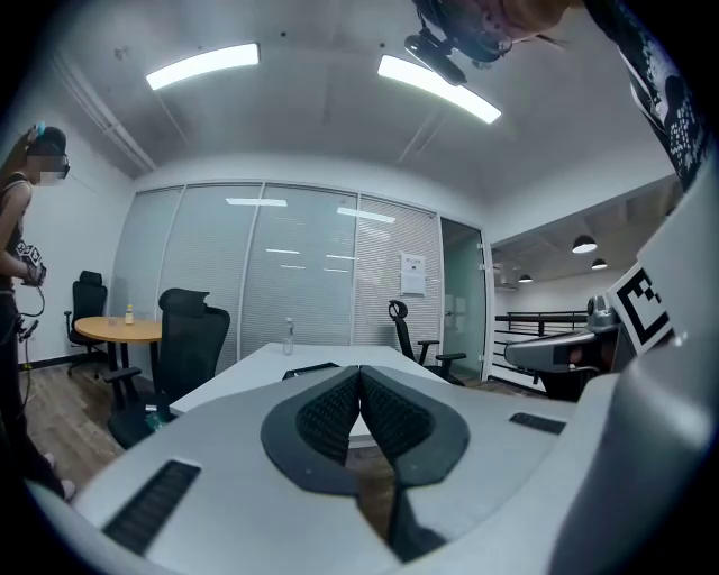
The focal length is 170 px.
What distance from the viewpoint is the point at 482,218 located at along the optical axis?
2224 mm

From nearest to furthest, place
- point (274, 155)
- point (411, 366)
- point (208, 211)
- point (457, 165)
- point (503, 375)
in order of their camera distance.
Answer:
1. point (411, 366)
2. point (208, 211)
3. point (274, 155)
4. point (503, 375)
5. point (457, 165)

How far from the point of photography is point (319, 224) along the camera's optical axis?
1.68 metres

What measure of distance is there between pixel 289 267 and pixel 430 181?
2.23 metres

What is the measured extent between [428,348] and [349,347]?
1041mm

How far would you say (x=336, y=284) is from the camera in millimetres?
1650

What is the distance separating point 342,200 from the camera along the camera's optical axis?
176.1cm

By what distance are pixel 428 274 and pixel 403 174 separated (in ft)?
4.56

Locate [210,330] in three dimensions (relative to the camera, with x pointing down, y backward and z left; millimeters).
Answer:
(240, -743, 790)

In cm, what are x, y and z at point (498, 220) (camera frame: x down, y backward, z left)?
(-104.7, -209.1, -225.1)

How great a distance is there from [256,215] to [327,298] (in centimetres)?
115.2

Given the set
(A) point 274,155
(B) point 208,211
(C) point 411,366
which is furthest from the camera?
(A) point 274,155

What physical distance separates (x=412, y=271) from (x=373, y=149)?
174.0cm

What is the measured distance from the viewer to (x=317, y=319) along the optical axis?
1.58 metres

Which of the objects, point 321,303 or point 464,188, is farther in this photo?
point 464,188

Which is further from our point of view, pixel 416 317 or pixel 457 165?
pixel 457 165

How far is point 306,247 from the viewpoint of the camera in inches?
63.94

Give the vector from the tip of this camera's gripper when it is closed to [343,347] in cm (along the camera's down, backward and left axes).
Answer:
(42.4, -117.1, 10.2)

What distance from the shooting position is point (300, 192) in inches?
65.75

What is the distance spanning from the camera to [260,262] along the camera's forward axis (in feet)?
4.97

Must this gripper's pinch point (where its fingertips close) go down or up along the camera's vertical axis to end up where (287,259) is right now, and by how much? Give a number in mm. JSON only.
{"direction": "up", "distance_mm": 318}

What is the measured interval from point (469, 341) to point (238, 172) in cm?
380.1

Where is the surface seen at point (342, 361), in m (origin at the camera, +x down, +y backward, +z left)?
(0.443, -0.959, 0.078)

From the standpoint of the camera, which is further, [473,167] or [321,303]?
[473,167]

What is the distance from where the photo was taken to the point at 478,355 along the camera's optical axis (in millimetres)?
2065

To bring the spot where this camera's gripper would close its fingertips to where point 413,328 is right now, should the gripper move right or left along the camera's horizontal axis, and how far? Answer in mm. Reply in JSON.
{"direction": "right", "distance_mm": 639}

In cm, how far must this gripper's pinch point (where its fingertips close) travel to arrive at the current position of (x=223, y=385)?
69.6
